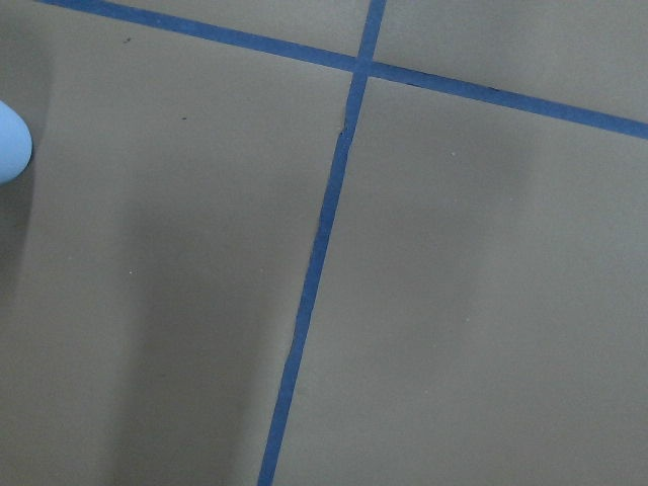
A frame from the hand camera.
Looking at this photo, what's the depth of the point at [529, 42]?

around 30.9 centimeters

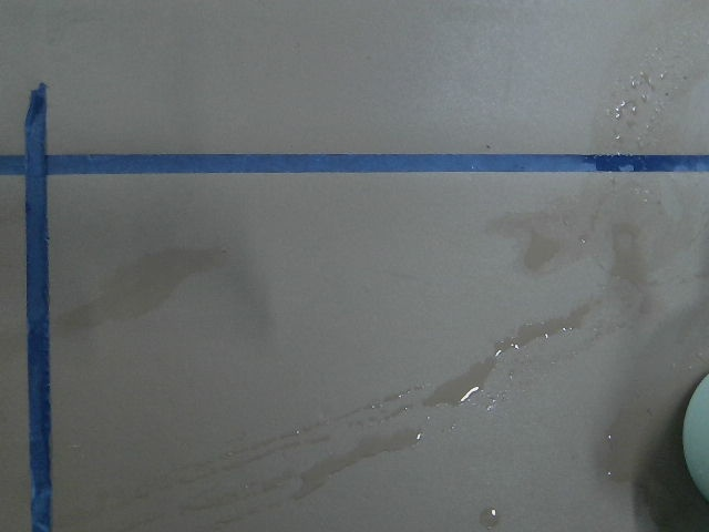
Looking at this photo, what's the depth of the point at [229, 458]?

around 26.6 centimeters

